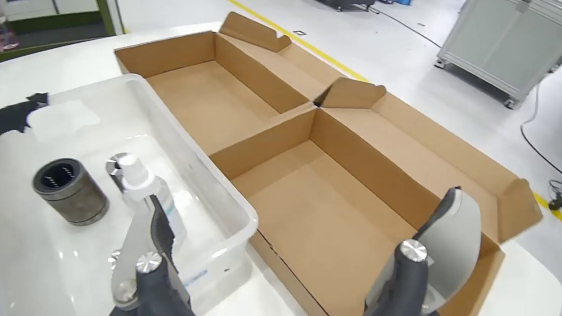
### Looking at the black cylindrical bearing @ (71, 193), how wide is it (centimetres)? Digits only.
5.2

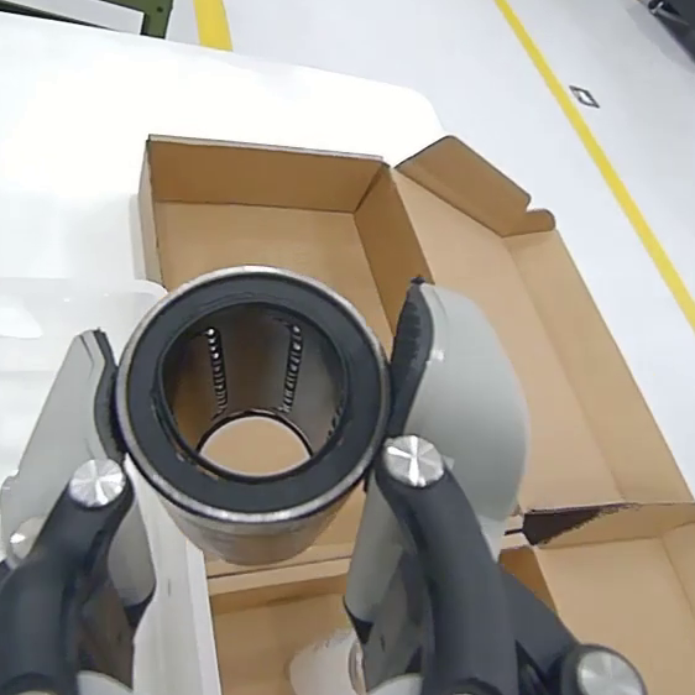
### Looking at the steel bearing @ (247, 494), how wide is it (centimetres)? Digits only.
5.1

